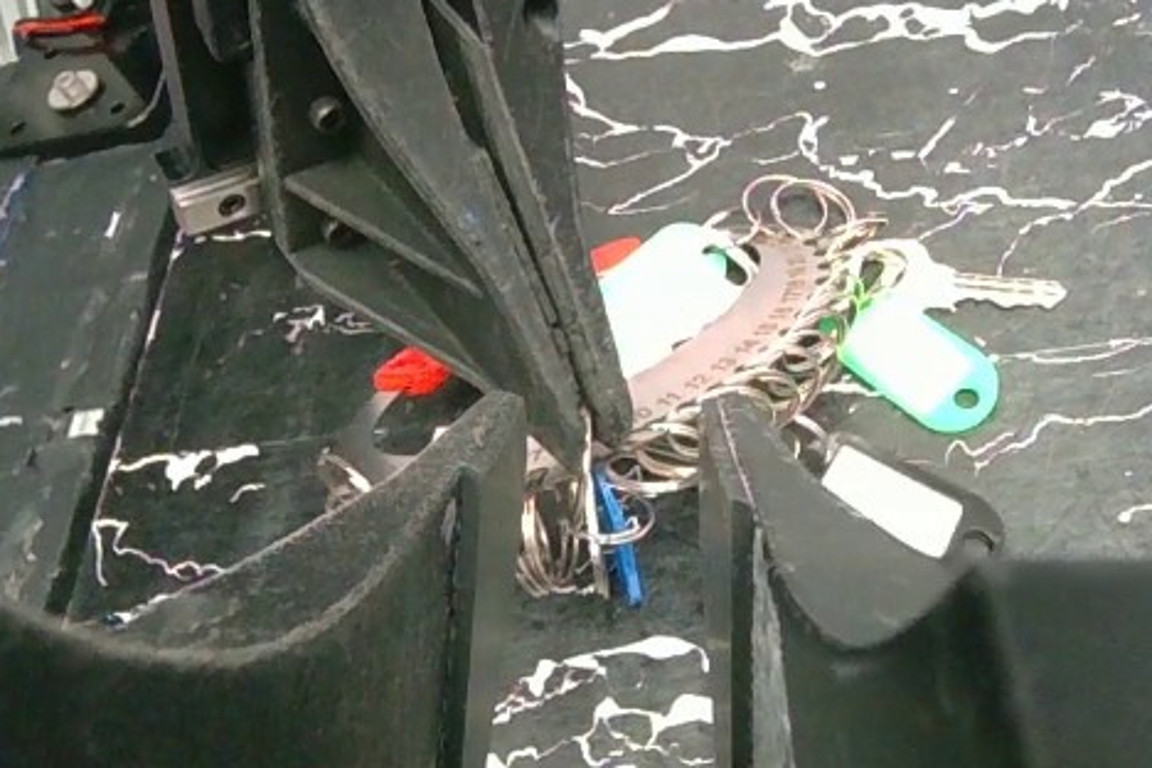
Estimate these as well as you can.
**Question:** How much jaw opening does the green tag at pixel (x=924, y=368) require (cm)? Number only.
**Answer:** 2.3

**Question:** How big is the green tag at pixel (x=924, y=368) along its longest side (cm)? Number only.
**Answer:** 4.0

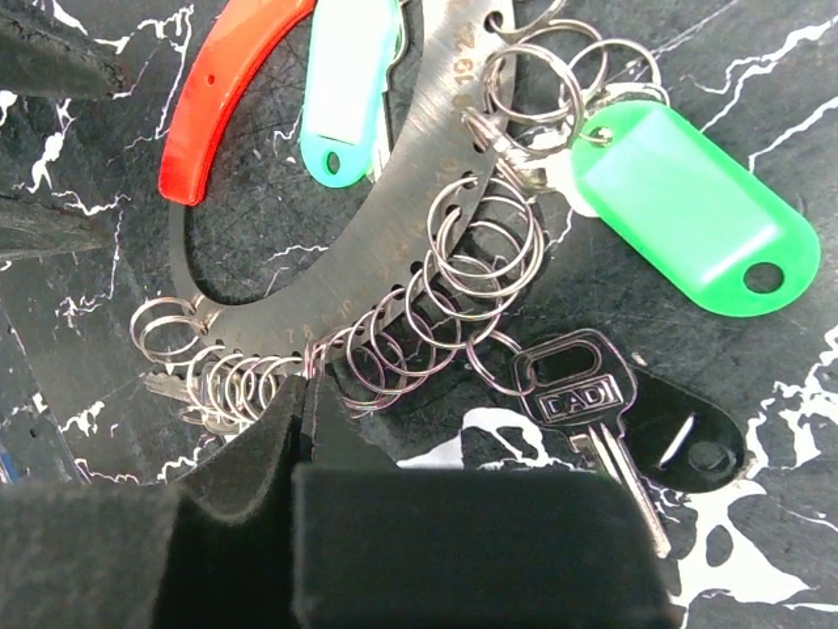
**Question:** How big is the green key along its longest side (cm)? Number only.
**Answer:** 4.9

